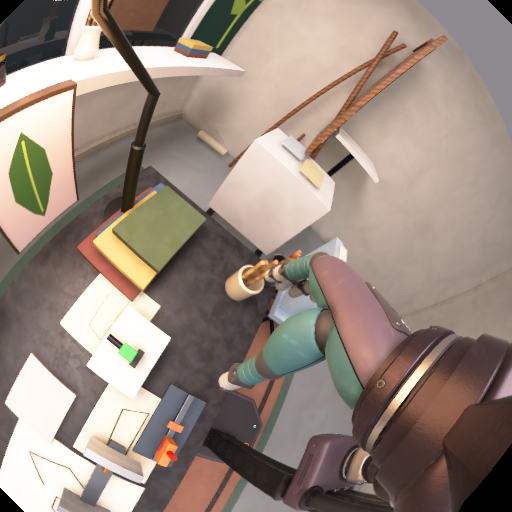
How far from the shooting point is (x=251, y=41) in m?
1.356

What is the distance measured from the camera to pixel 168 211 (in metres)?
0.648

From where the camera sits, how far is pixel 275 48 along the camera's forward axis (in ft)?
4.465

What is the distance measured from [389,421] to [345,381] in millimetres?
27

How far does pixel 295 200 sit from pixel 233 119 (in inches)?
60.54

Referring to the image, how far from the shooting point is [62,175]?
1.077 ft

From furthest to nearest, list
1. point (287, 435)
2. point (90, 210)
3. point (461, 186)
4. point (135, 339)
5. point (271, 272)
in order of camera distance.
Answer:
1. point (461, 186)
2. point (287, 435)
3. point (90, 210)
4. point (135, 339)
5. point (271, 272)

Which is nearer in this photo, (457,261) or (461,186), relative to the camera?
(461,186)

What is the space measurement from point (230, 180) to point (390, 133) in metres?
1.715

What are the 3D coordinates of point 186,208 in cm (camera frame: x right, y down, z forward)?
(-24.6, -16.8, 69.5)

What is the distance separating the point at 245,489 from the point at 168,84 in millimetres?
3855

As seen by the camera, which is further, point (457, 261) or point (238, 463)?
point (457, 261)

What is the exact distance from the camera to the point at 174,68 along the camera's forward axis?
2.309 ft

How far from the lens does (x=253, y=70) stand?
161.4 cm

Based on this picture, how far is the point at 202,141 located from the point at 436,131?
2.720 meters

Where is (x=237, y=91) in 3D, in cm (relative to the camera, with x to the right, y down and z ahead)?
(-21.1, -187.5, 184.7)

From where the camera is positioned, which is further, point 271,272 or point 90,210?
point 90,210

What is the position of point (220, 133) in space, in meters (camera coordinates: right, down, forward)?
(-0.452, -1.560, 2.308)

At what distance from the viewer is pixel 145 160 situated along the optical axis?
169.9 cm

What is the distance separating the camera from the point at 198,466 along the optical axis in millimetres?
867

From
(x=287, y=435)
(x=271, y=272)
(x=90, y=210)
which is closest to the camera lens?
(x=271, y=272)

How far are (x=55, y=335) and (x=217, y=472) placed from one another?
1468mm

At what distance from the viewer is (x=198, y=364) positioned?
0.594 metres
